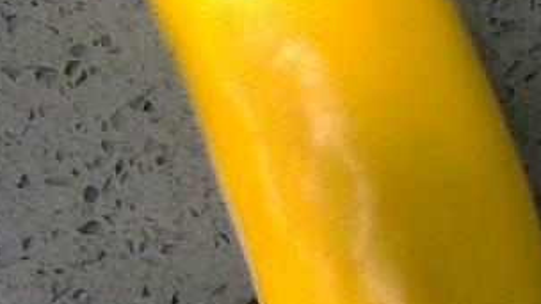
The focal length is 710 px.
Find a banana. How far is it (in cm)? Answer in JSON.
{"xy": [371, 171], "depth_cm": 7.6}
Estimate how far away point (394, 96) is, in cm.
7.7
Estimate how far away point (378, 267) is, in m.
0.075
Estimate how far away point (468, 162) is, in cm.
8.0
